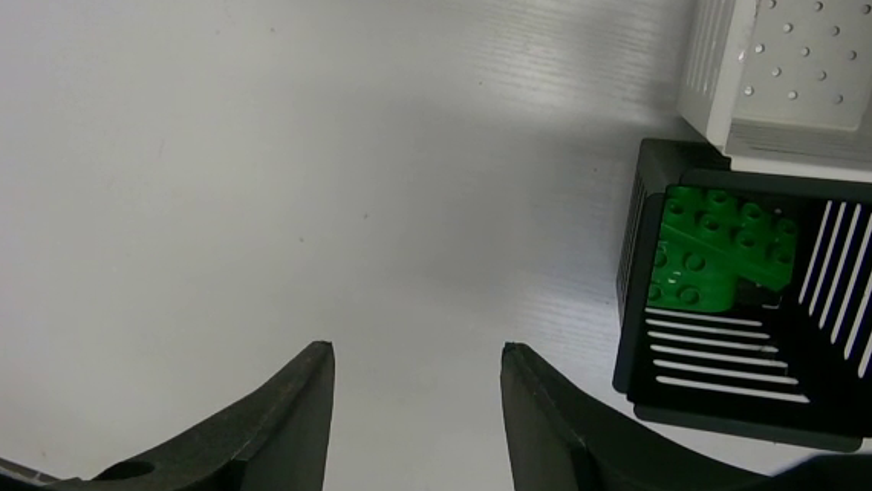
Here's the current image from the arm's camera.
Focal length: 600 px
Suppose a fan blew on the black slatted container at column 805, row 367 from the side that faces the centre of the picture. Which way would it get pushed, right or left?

right

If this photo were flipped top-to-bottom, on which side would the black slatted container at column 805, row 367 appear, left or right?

right

